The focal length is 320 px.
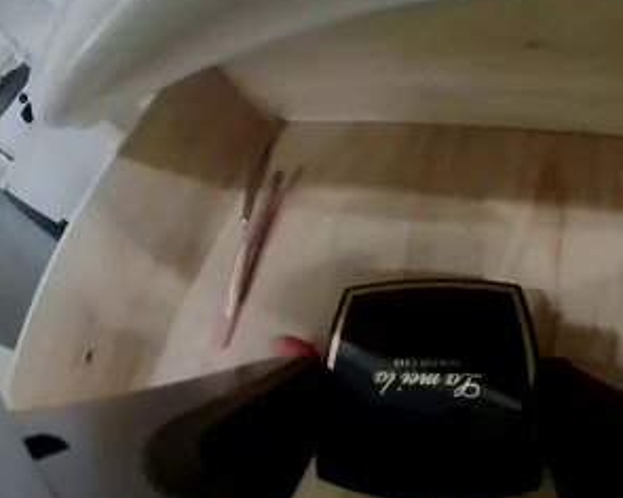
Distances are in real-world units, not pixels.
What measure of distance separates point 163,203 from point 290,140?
95 millimetres

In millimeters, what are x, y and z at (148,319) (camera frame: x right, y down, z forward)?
(-112, 49, 227)

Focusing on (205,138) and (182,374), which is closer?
(182,374)

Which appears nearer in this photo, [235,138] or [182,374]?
[182,374]

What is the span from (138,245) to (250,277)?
84 millimetres

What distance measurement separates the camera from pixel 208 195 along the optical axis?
236mm

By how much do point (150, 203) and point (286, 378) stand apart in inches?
6.51

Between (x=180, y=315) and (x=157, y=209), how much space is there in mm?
69

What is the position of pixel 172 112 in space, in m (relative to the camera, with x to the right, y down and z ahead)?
(-0.096, -0.084, 0.206)

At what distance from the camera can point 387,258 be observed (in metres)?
0.145

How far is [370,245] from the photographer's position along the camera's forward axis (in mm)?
152

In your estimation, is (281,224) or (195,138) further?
(195,138)

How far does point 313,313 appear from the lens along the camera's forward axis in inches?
6.21

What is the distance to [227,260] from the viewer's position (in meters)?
0.213

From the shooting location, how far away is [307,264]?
0.559 ft

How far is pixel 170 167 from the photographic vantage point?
21.7 centimetres

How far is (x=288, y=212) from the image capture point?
19.4 centimetres
